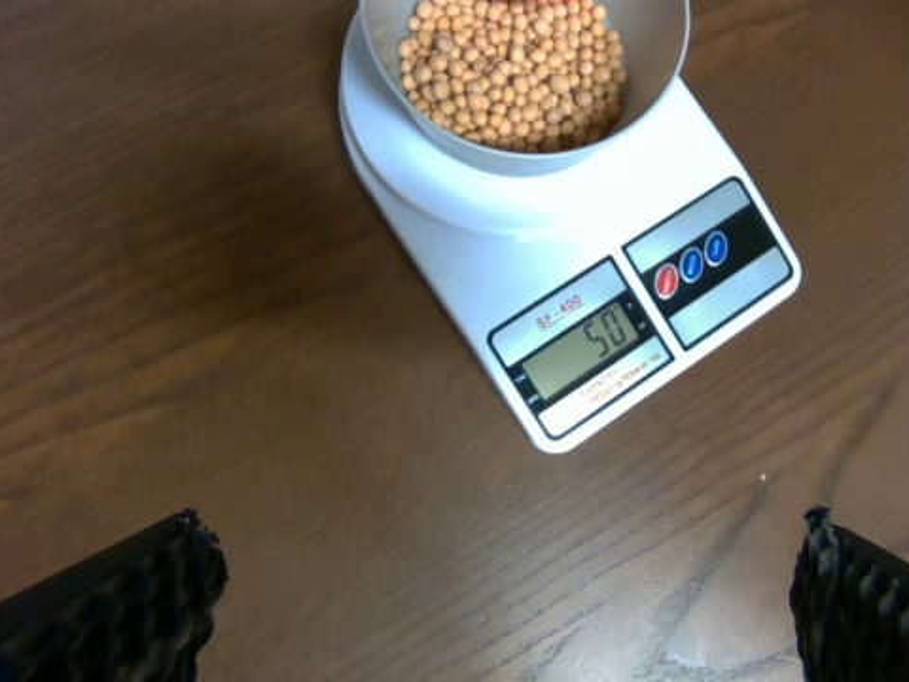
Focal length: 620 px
Question: How far left/right must the TCP travel to sit in line with the display at 603,334? In cm, please.
Answer: right 4.0 cm

Question: Side of the scale at 603,266 with respect to the end effector: left or right?
Answer: right

Question: How far is the display at 603,334 from where the picture was taken? In cm, please.
Answer: 27.2 cm

